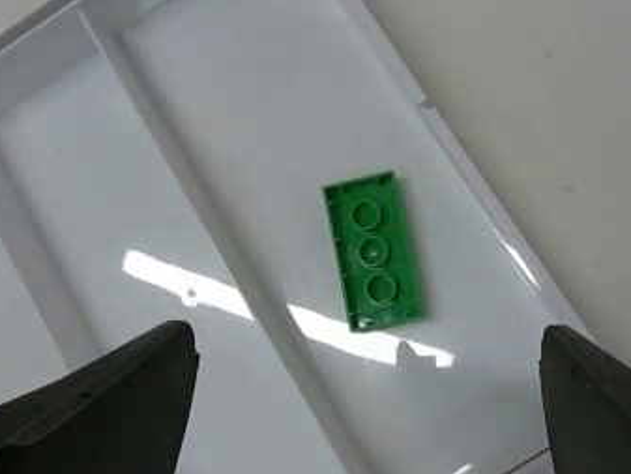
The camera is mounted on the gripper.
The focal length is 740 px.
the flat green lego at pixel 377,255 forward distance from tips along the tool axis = 12cm
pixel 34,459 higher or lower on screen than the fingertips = lower
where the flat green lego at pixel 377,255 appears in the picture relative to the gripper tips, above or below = above
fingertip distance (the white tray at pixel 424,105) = 16cm
